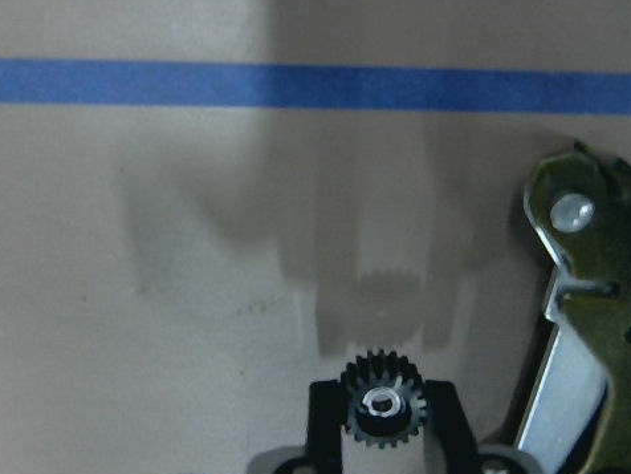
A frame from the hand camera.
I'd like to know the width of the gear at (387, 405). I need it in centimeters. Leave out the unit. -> 1.8
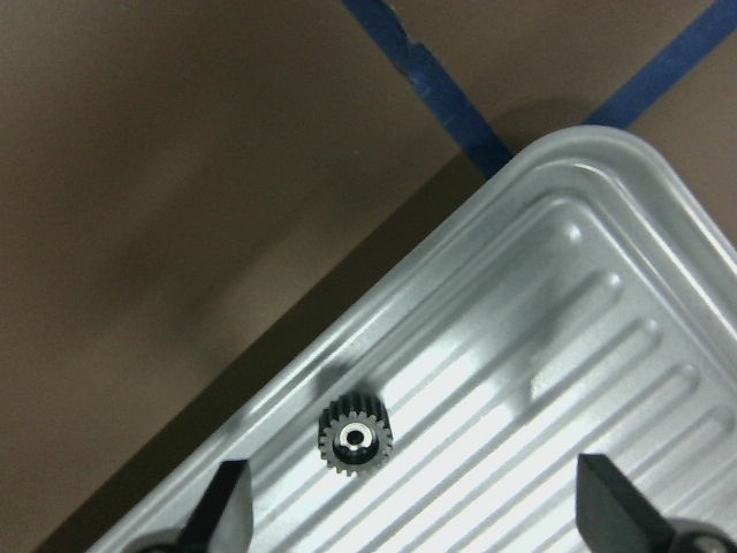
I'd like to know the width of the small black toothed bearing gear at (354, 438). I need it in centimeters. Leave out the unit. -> 2.0
